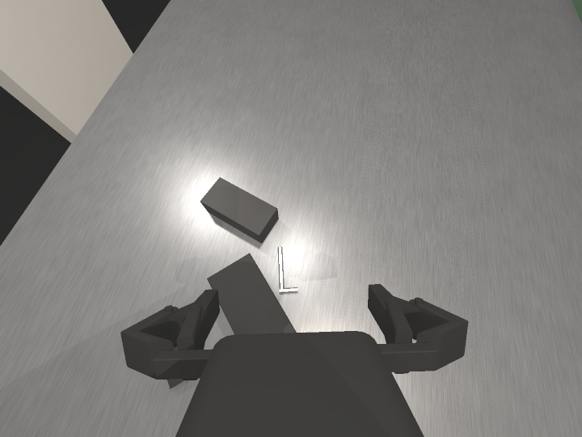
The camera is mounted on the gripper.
Question: Tell me the distance from the viewpoint to the box at (249, 299). Report lengths in mm.
Answer: 274

Question: depth check: pixel (94, 139) vs the hex key at (281, 275), which is farther
Answer: pixel (94, 139)

Question: distance camera pixel (26, 27)
Report lengths in mm.
Answer: 1051

Question: Checking: how far is the block at (240, 210) from my camera right now? Report lengths in mm.
Answer: 363

